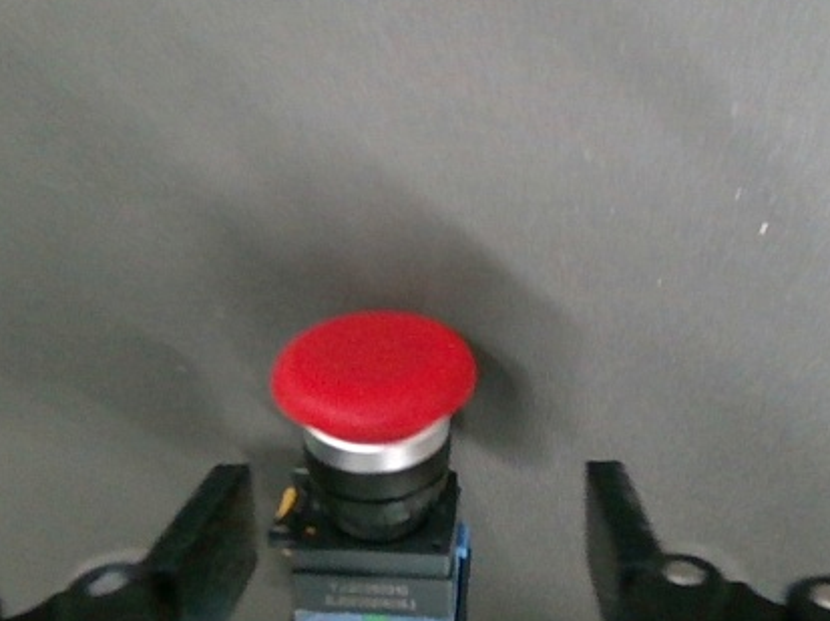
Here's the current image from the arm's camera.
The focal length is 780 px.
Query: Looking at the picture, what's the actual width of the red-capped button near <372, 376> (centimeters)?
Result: 3.8
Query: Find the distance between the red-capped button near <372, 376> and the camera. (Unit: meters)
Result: 0.143
